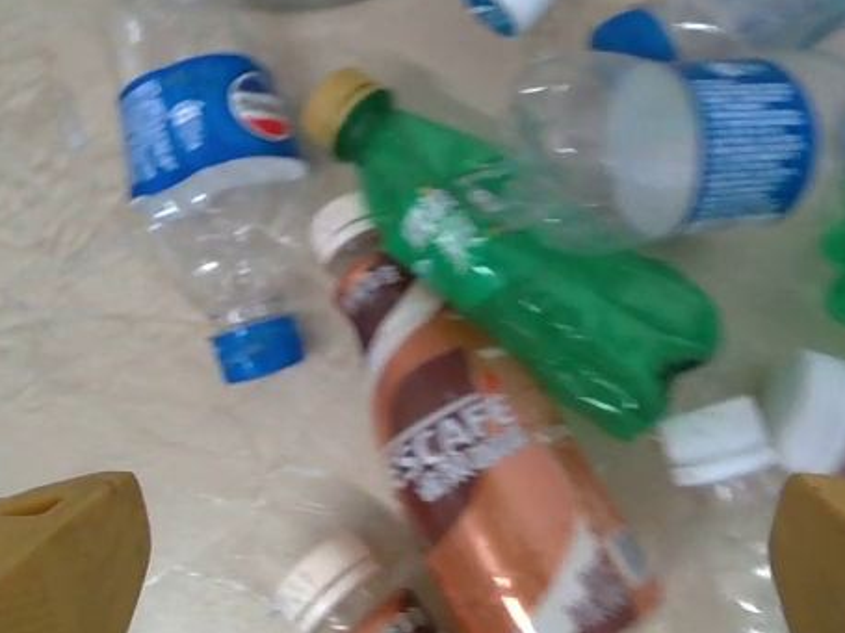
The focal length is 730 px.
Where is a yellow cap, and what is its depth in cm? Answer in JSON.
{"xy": [344, 90], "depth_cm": 25.7}
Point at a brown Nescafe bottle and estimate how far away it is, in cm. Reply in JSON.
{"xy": [539, 568], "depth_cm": 19.6}
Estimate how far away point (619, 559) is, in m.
0.198
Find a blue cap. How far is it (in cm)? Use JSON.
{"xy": [262, 349], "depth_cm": 25.1}
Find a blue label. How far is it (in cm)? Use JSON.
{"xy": [208, 110], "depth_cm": 25.4}
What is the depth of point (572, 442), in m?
0.223
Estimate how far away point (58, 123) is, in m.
0.309
